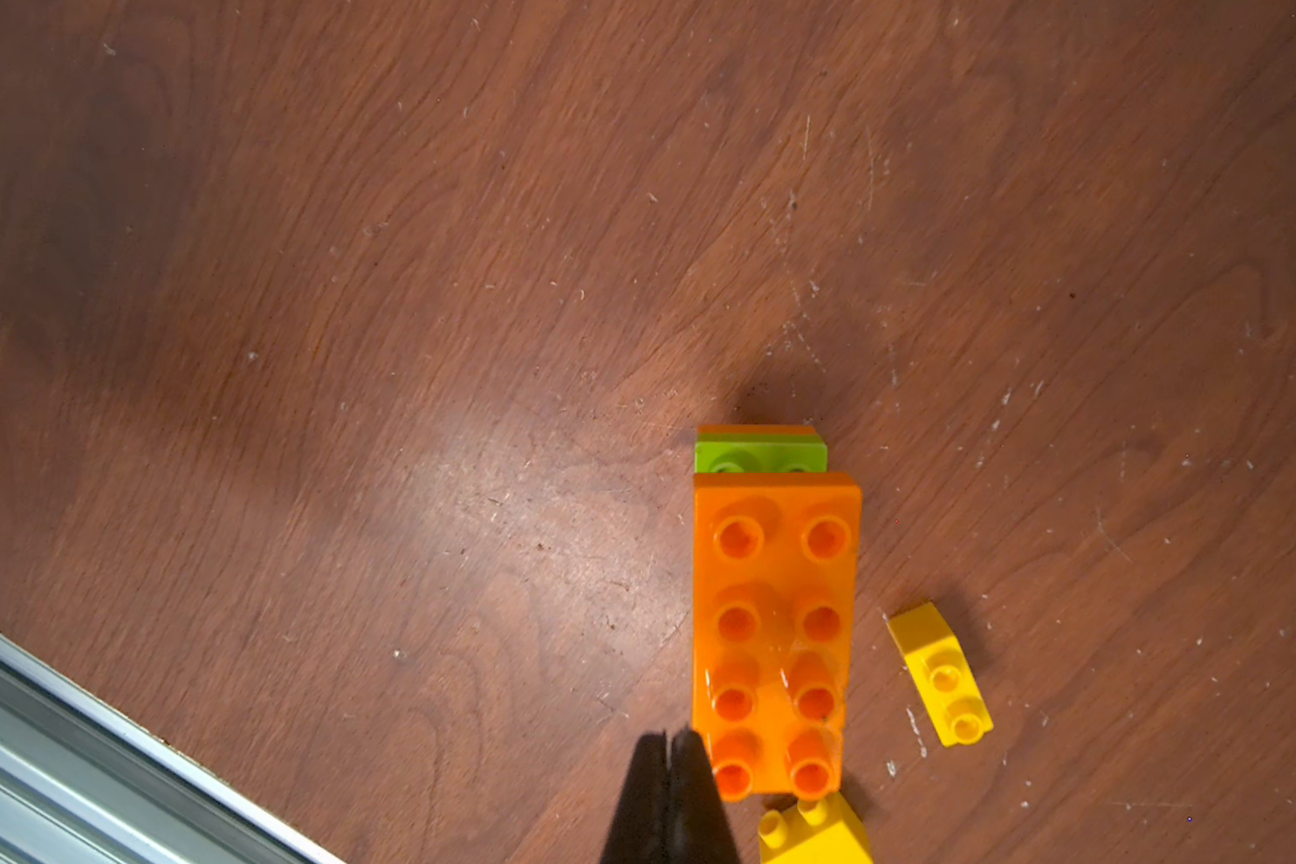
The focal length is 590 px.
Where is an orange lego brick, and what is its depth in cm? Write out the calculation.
Position in the image: (776, 526)
Edges: (775, 793), (777, 474)
Apparent size = sqrt((777 - 775)**2 + (793 - 474)**2) = 319 px
True size ~ 6.6 cm
Depth = focal length * true size / apparent size = 590 * 6.6 / 319 = 12.2 cm
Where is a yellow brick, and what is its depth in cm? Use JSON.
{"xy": [927, 643], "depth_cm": 17.2}
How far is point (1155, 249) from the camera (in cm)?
16.3
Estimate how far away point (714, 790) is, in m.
0.079
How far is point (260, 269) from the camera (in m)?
0.181
